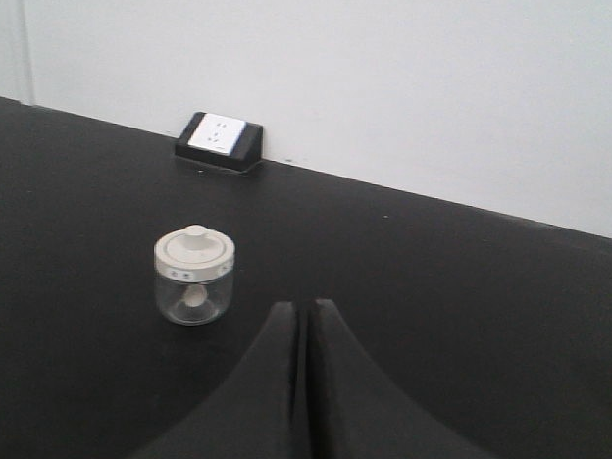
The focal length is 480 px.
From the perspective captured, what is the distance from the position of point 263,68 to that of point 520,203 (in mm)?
523

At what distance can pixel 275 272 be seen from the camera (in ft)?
2.034

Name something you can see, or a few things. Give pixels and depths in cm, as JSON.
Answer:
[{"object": "jar", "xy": [193, 276], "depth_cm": 46.9}, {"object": "socket block", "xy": [220, 140], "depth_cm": 90.2}]

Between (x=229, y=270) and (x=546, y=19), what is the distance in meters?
0.606

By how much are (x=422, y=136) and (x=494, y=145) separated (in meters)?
0.121

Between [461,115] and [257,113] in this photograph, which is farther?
[257,113]

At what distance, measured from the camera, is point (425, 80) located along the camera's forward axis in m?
0.806

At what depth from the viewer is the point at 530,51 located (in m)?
0.741

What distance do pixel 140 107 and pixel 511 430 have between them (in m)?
0.894

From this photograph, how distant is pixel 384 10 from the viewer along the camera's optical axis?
0.778 meters

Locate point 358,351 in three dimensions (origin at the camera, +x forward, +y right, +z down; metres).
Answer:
(0.095, 0.010, 0.024)

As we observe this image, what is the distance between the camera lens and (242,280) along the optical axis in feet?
1.953

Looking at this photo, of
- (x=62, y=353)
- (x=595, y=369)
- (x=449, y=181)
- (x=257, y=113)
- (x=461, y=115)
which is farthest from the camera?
(x=257, y=113)

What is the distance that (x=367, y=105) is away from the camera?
0.855 meters

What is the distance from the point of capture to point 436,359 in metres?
0.513

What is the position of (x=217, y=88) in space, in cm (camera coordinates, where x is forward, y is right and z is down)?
(93.5, -17.4, -27.6)

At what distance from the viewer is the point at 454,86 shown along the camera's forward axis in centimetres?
79.6

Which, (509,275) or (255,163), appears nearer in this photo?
(509,275)
